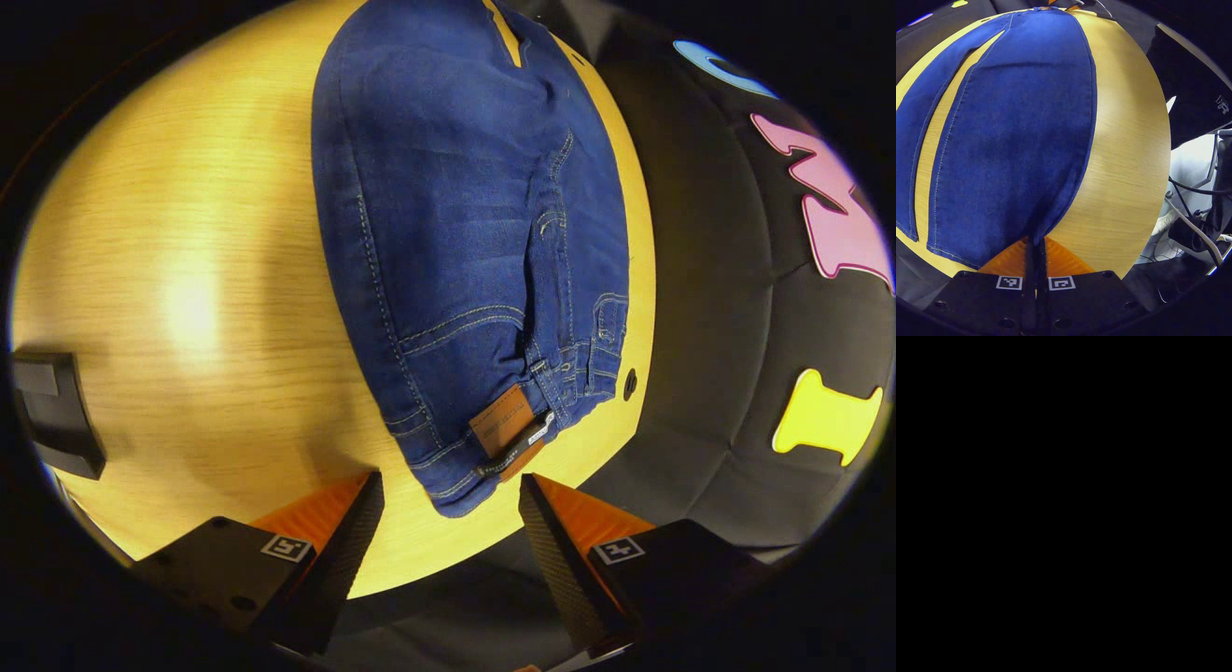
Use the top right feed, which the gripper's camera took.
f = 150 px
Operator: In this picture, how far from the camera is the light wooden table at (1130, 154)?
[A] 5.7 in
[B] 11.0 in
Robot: [A]
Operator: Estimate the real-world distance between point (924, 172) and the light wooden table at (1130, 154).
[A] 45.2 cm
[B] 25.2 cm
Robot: [B]
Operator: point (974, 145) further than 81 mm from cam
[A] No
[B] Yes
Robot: [B]
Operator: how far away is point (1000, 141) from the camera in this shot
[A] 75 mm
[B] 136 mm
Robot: [B]
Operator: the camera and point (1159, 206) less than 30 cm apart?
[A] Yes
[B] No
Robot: [A]
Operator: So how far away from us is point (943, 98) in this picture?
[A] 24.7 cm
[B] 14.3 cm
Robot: [B]
